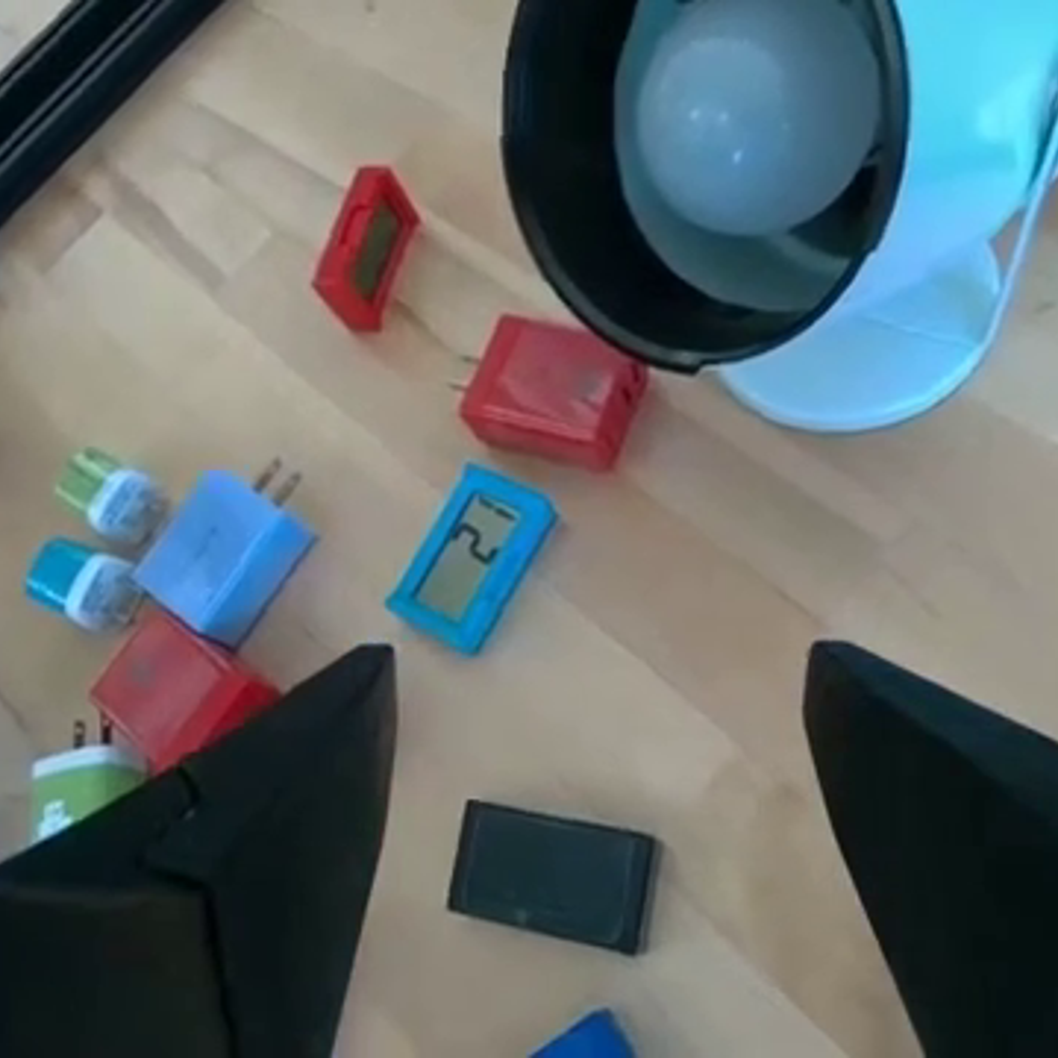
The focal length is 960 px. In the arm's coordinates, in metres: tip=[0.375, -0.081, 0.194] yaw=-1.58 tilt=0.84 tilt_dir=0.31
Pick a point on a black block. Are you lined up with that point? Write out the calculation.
Black block: at (556, 877)
Spot straight below the gripper: (784, 854)
Offset right in the image ≈ -0.067 m
Offset up in the image ≈ -0.006 m
Image right, in the arm's axes = (cos(yaw), sin(yaw)) = (cos(-1.58), sin(-1.58)) = (-0.009, -1.000)
Image up, in the arm's axes = (-sin(yaw), cos(yaw)) = (1.000, -0.009)
Move = offset right × image right + offset up × image up = -0.067 × (-0.009, -1.000) + (-0.006) × (1.000, -0.009) = (-0.005, 0.067) m
Target = tip + move = (0.375, -0.081) + (-0.005, 0.067) = (0.370, -0.014) m
Length of the move = √((-0.005)² + 0.067²) = 0.067 m
Lined up (within 0.02 m)? 0.067 ≥ 0.02, so no
